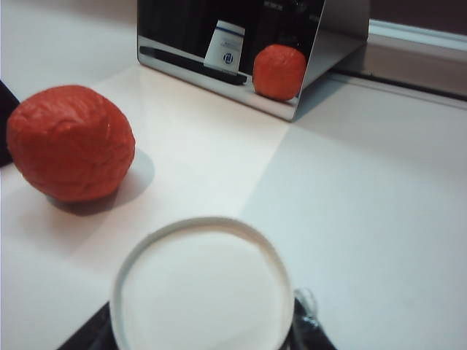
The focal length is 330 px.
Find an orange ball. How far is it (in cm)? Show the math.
Location: (70, 140)
Opposite edges: (38, 189), (101, 95)
Apparent span = √((101 − 38)² + (189 − 95)²) = 113 px
Actual span ≈ 6.8 cm
Distance from the camera = focal length × actual span / apparent span = 330 × 6.8 / 113 = 19.9 cm
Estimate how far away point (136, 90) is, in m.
0.337
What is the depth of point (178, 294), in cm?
9.4
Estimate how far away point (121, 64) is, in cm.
37.5
